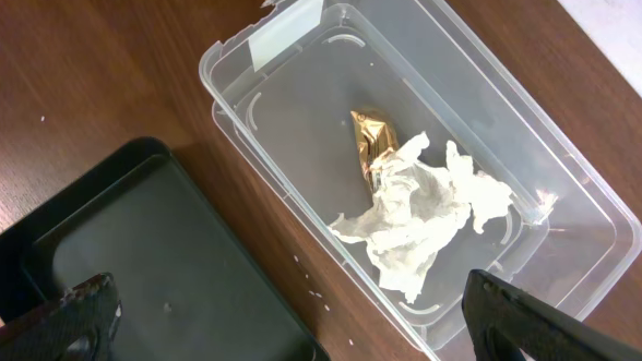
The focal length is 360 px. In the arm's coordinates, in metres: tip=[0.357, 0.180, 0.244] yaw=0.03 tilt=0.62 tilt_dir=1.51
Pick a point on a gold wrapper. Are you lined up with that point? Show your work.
Gold wrapper: at (375, 132)
Where the gripper would land if lowered straight down: (275, 240)
Offset right in the picture: about 0.090 m
Offset up in the picture: about 0.102 m
Picture right, in the arm's axes = (cos(yaw), sin(yaw)) = (cos(0.03), sin(0.03)) = (1.000, 0.030)
Picture up, in the arm's axes = (-sin(yaw), cos(yaw)) = (-0.030, 1.000)
Move = offset right * picture right + offset up * picture up = 0.090 * (1.000, 0.030) + 0.102 * (-0.030, 1.000) = (0.087, 0.105) m
New position = tip + move = (0.357, 0.180) + (0.087, 0.105) = (0.444, 0.285) m
Length of the move = sqrt(0.087^2 + 0.105^2) = 0.136 m
Lined up (within 0.02 m)? 0.136 >= 0.02, so no
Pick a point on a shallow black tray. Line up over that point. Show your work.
Shallow black tray: at (132, 225)
Where the gripper would land if lowered straight down: (275, 240)
Offset right in the picture: about -0.137 m
Offset up in the picture: about 0.013 m
Picture right, in the arm's axes = (cos(yaw), sin(yaw)) = (cos(0.03), sin(0.03)) = (1.000, 0.030)
Picture up, in the arm's axes = (-sin(yaw), cos(yaw)) = (-0.030, 1.000)
Move = offset right * picture right + offset up * picture up = -0.137 * (1.000, 0.030) + 0.013 * (-0.030, 1.000) = (-0.137, 0.009) m
New position = tip + move = (0.357, 0.180) + (-0.137, 0.009) = (0.220, 0.189) m
Length of the move = sqrt((-0.137)^2 + 0.009^2) = 0.137 m
Lined up before the move (within 0.02 m)? 0.137 >= 0.02, so no
